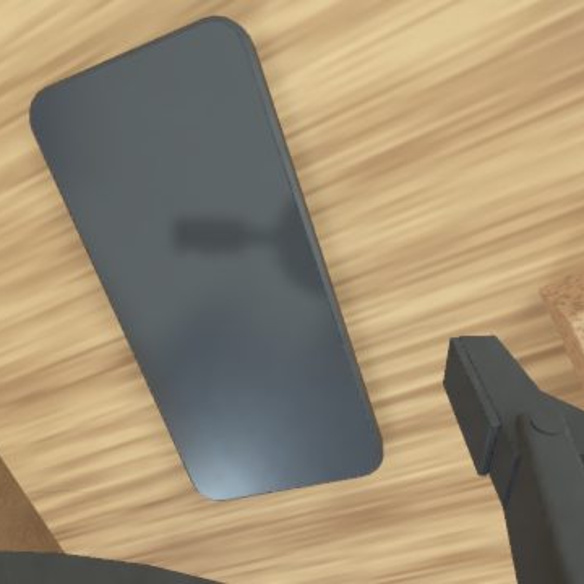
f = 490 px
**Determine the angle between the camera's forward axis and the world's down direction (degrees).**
21 deg

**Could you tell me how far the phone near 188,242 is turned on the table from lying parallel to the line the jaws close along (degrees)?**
73 deg

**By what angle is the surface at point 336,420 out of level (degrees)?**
0 deg

